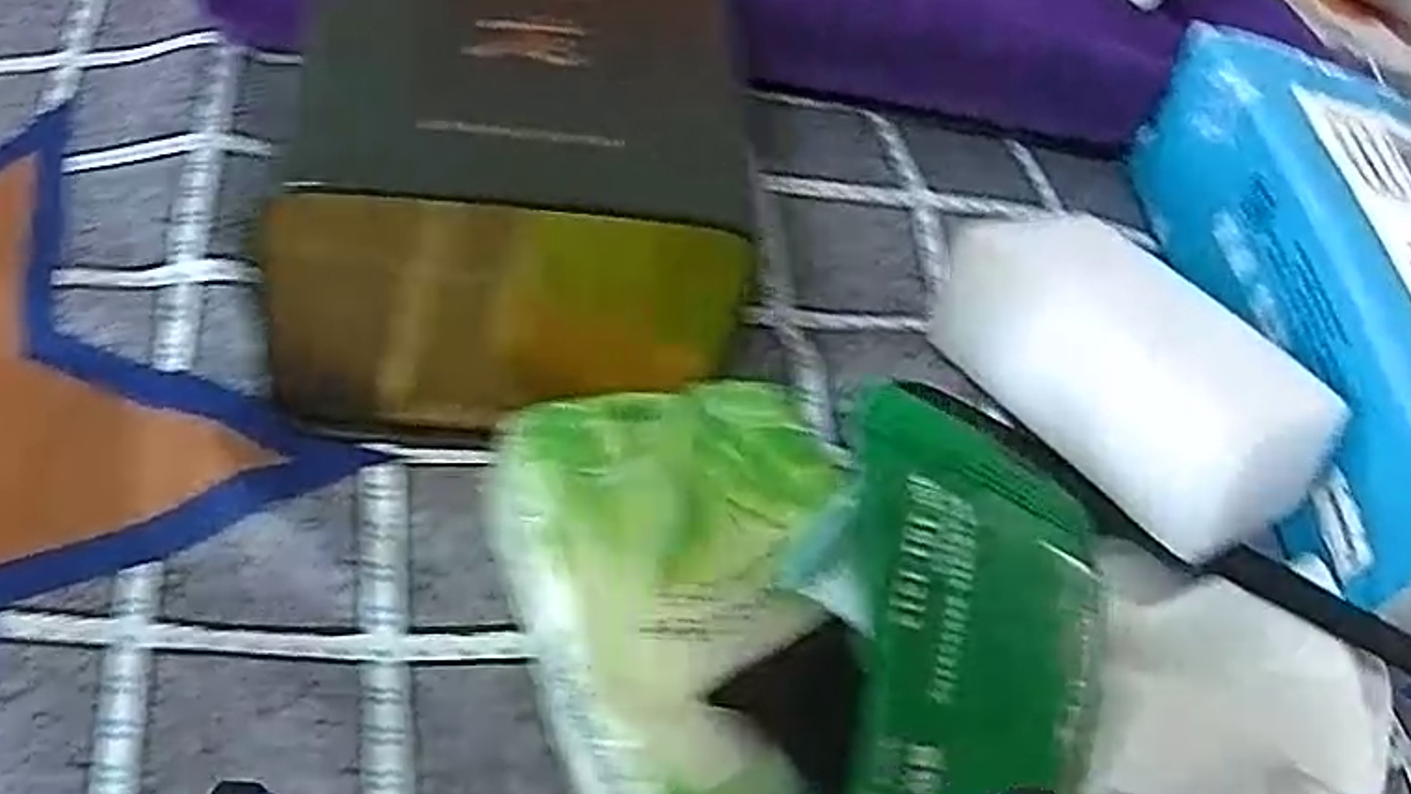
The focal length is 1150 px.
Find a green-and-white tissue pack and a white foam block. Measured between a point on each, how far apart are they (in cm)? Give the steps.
Green-and-white tissue pack: pixel (657, 592), depth ≈ 17.3 cm
White foam block: pixel (1140, 387), depth ≈ 20.0 cm
Offset in the image plane ≈ 9.8 cm
Depth offset = 20.0 − 17.3 = 2.7 cm
Total distance = √(offset in the image plane² + depth offset²) = √(9.8² + 2.7²) = 10.2 cm
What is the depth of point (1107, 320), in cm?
20.9
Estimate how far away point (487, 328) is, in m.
0.184
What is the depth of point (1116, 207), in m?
0.295
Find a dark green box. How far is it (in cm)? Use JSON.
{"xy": [527, 145], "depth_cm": 16.7}
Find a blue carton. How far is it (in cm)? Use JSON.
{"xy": [1400, 369], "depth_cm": 20.2}
